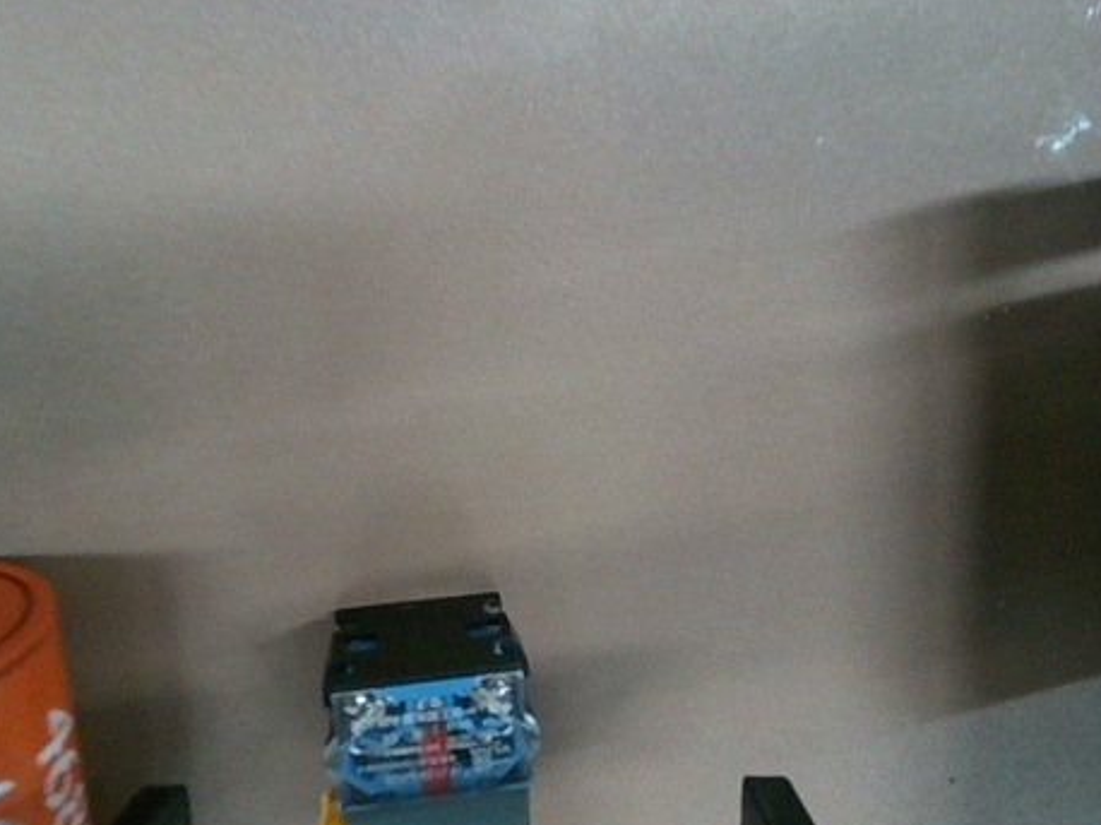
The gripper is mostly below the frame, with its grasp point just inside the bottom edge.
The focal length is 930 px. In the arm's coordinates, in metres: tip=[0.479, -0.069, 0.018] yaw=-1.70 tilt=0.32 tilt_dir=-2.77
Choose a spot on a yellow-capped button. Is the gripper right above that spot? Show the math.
Yellow-capped button: at (433, 785)
Spot straight below the gripper: (472, 793)
Gap right in the picture ≈ -0.006 m
Gap up in the picture ≈ 0.003 m
Picture right, in the arm's axes = (cos(yaw), sin(yaw)) = (cos(-1.70), sin(-1.70)) = (-0.129, -0.992)
Picture up, in the arm's axes = (-sin(yaw), cos(yaw)) = (0.992, -0.129)
Move = gap right * picture right + gap up * picture up = -0.006 * (-0.129, -0.992) + 0.003 * (0.992, -0.129) = (0.004, 0.006) m
New position = tip + move = (0.479, -0.069) + (0.004, 0.006) = (0.483, -0.063) m
Distance to move = sqrt(0.004^2 + 0.006^2) = 0.007 m
Lined up (within 0.02 m)? 0.007 < 0.02, so yes
